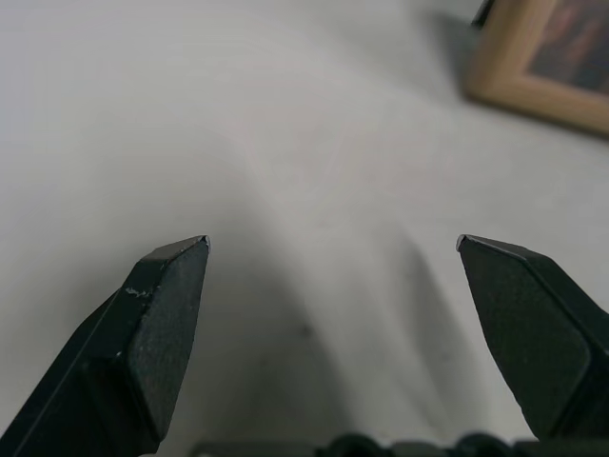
[request] the depth at pixel x=355, y=191? A rough figure will do.
[reply] Around 132 mm
[request] the depth at pixel x=303, y=275? A rough figure will do.
[reply] Around 111 mm
[request] the depth at pixel x=302, y=297? A rough figure will do.
[reply] Around 107 mm
[request] the depth at pixel x=350, y=307? A rough figure will do.
[reply] Around 108 mm
[request] the depth at pixel x=289, y=327? A rough figure will do.
[reply] Around 103 mm
[request] the depth at pixel x=351, y=354? A rough figure will do.
[reply] Around 100 mm
[request] Please report the distance between the lens and pixel x=290, y=263. A rough figure will do.
[reply] Around 112 mm
